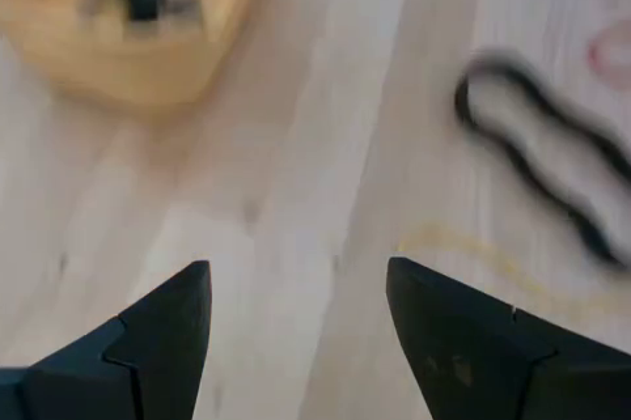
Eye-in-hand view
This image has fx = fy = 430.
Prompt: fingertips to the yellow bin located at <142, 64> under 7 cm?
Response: nope

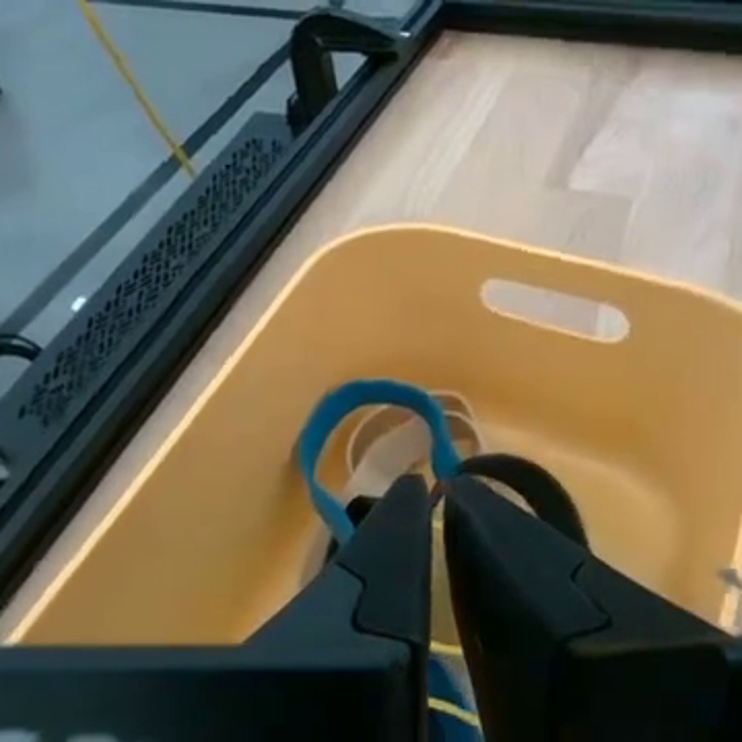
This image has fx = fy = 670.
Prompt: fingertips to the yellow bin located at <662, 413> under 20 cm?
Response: yep

